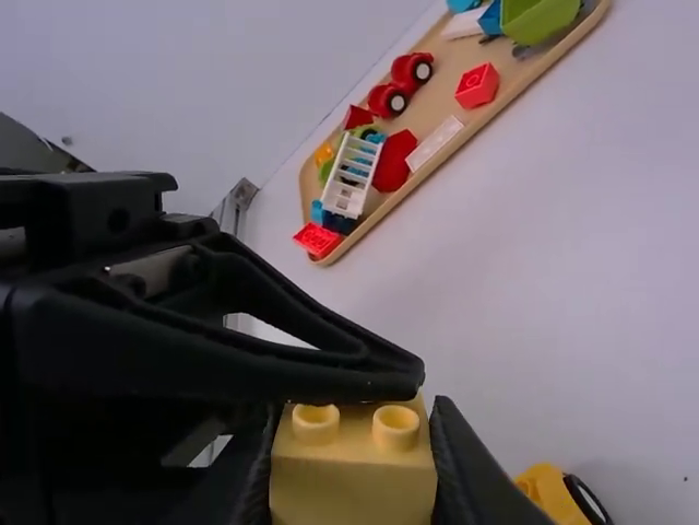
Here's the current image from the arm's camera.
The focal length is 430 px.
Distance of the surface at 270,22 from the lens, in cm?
66.4 cm from the camera.
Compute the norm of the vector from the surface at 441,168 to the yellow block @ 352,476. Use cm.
Straight line: 37.4 cm.
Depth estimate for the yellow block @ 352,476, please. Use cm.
Roughly 8.0 cm from the viewpoint.
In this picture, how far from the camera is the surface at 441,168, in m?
About 0.418 m.
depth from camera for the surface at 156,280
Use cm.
It's roughly 10.7 cm from the lens.
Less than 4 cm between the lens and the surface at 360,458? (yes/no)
No.
